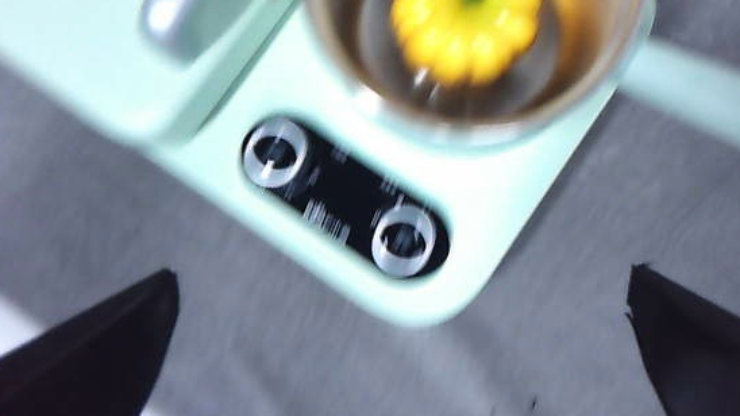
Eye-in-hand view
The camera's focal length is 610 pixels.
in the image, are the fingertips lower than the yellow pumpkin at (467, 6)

Yes.

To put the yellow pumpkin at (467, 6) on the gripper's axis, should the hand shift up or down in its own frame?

Up.

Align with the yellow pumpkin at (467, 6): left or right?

Right.

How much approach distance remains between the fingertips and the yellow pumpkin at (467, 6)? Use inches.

8.0 in.

